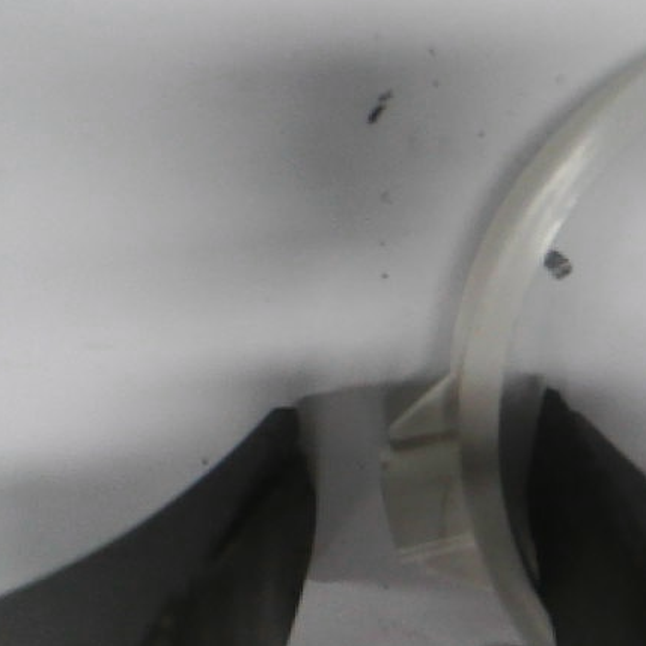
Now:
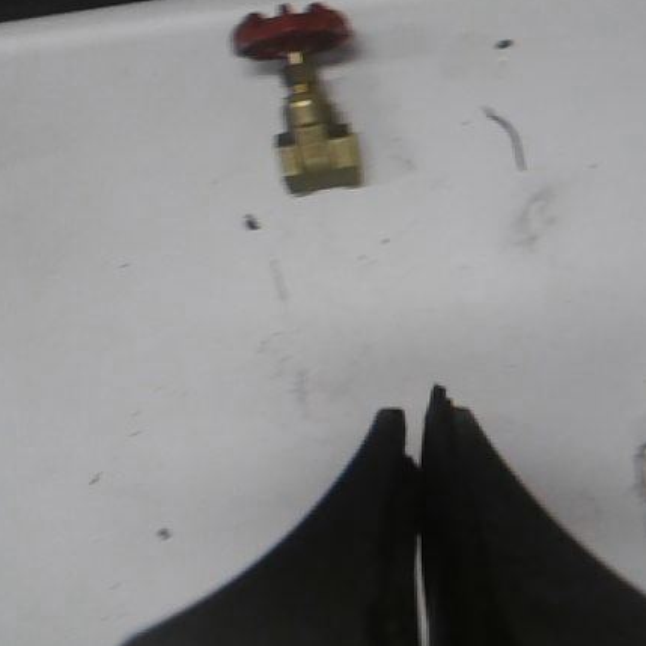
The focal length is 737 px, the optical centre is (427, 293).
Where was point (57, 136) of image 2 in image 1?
out of view
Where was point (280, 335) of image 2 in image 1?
out of view
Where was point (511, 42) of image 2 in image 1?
out of view
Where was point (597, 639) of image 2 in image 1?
on the gripper
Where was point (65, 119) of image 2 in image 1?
out of view
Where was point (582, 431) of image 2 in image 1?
out of view
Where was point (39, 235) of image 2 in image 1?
out of view
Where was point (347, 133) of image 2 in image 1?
out of view
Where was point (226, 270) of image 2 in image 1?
out of view
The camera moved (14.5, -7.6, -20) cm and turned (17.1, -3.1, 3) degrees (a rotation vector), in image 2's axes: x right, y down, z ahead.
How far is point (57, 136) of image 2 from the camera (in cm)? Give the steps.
Same point in image 1: out of view, so can't triangulate
Estimated depth ≈ 34.3 cm
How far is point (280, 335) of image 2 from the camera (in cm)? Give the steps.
Same point in image 1: out of view, so can't triangulate
Estimated depth ≈ 32.9 cm
